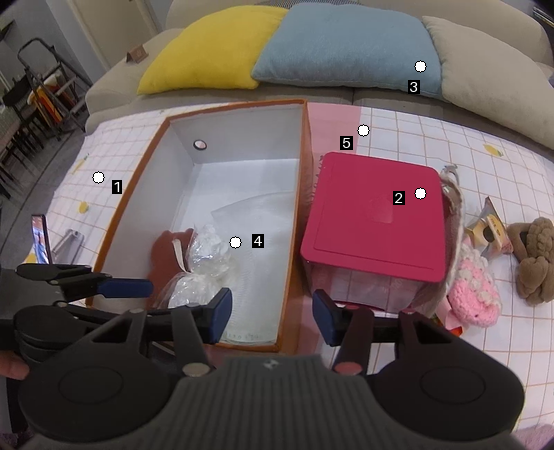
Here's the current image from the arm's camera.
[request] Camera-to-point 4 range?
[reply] 10.3 in
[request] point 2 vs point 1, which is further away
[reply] Point 1
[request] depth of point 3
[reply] 15.2 in
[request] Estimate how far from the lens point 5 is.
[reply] 16.3 in
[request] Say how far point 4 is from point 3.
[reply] 19.8 in
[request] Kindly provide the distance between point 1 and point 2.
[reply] 25.6 in
